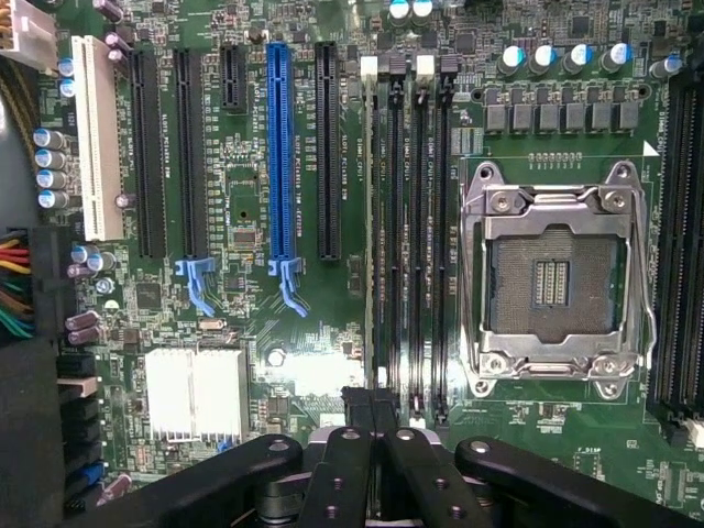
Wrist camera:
* **farther object (point (518, 497) | the motherboard at (232, 319)):** The motherboard at (232, 319)
* **depth to the empty socket at (556, 281):** 0.186 m
* **Euclidean point (518, 497)–the empty socket at (556, 281):** 0.117 m
* **point (678, 188) observed depth:** 0.176 m
